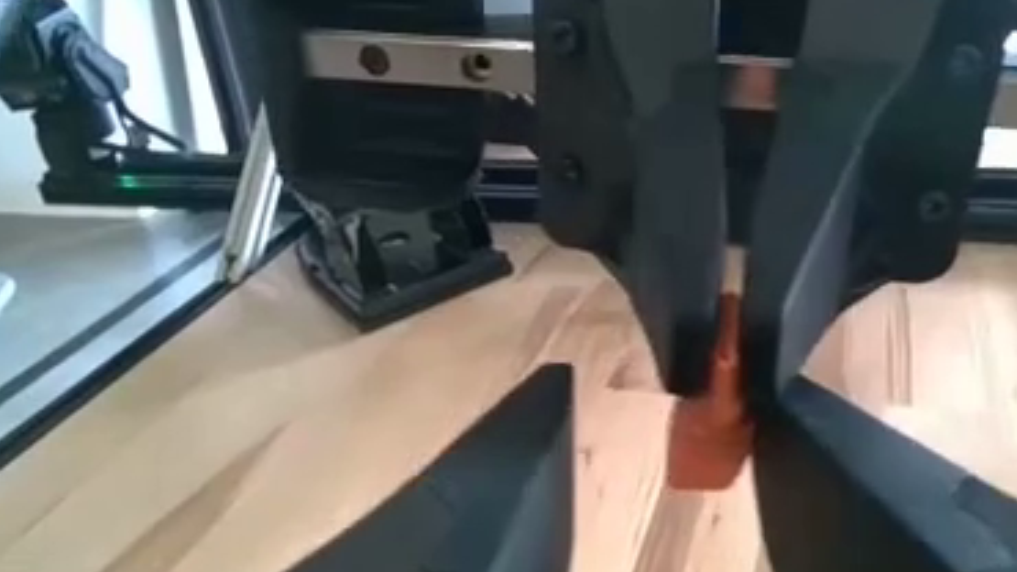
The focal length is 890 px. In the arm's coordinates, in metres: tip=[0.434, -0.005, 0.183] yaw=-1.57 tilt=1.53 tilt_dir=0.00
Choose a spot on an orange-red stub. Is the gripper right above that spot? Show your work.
Orange-red stub: at (710, 438)
Where the gripper would land: (675, 395)
Gap right in the image ~ 0.004 m
Gap up in the image ~ -0.006 m
Image right, in the arm's axes = (cos(yaw), sin(yaw)) = (cos(-1.57), sin(-1.57)) = (0.001, -1.000)
Image up, in the arm's axes = (-sin(yaw), cos(yaw)) = (1.000, 0.001)
Move = gap right * image right + gap up * image up = 0.004 * (0.001, -1.000) + (-0.006) * (1.000, 0.001) = (-0.006, -0.004) m
Goal = tip + move = (0.434, -0.005) + (-0.006, -0.004) = (0.428, -0.009) m
Distance to move = sqrt((-0.006)**2 + (-0.004)**2) = 0.007 m
Lined up (within 0.02 m)? 0.007 < 0.02, so yes
